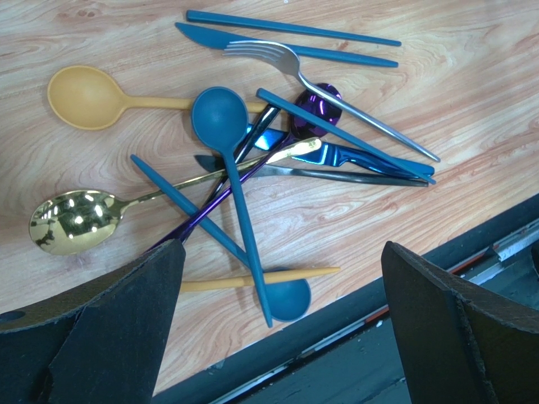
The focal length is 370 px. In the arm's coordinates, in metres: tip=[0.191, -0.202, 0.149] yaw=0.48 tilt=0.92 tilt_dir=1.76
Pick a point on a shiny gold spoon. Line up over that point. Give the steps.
Shiny gold spoon: at (75, 219)
Where the gripper would land: (222, 228)
Gap right in the image ≈ -0.094 m
Gap up in the image ≈ 0.008 m
Image right, in the arm's axes = (cos(yaw), sin(yaw)) = (cos(0.48), sin(0.48)) = (0.887, 0.462)
Image up, in the arm's axes = (-sin(yaw), cos(yaw)) = (-0.462, 0.887)
Move = gap right · image right + gap up · image up = -0.094 · (0.887, 0.462) + 0.008 · (-0.462, 0.887) = (-0.087, -0.036) m
Target = tip + move = (0.191, -0.202) + (-0.087, -0.036) = (0.104, -0.238) m
Length of the move = √((-0.087)² + (-0.036)²) = 0.094 m
Lined up before moving (within 0.02 m)? 0.094 ≥ 0.02, so no
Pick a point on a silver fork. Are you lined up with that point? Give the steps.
Silver fork: at (268, 51)
Where the gripper would land: (222, 228)
Gap right in the image ≈ 0.032 m
Gap up in the image ≈ 0.135 m
Image right, in the arm's axes = (cos(yaw), sin(yaw)) = (cos(0.48), sin(0.48)) = (0.887, 0.462)
Image up, in the arm's axes = (-sin(yaw), cos(yaw)) = (-0.462, 0.887)
Move = gap right · image right + gap up · image up = 0.032 · (0.887, 0.462) + 0.135 · (-0.462, 0.887) = (-0.034, 0.135) m
Target = tip + move = (0.191, -0.202) + (-0.034, 0.135) = (0.157, -0.067) m
Length of the move = √((-0.034)² + 0.135²) = 0.139 m
Lined up (within 0.02 m)? 0.139 ≥ 0.02, so no
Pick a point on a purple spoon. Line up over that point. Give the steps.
Purple spoon: at (302, 131)
Where the gripper would land: (222, 228)
Gap right in the image ≈ 0.064 m
Gap up in the image ≈ 0.078 m
Image right, in the arm's axes = (cos(yaw), sin(yaw)) = (cos(0.48), sin(0.48)) = (0.887, 0.462)
Image up, in the arm's axes = (-sin(yaw), cos(yaw)) = (-0.462, 0.887)
Move = gap right · image right + gap up · image up = 0.064 · (0.887, 0.462) + 0.078 · (-0.462, 0.887) = (0.021, 0.099) m
Target = tip + move = (0.191, -0.202) + (0.021, 0.099) = (0.212, -0.103) m
Length of the move = √(0.021² + 0.099²) = 0.101 m
Lined up before moving (within 0.02 m)? 0.101 ≥ 0.02, so no
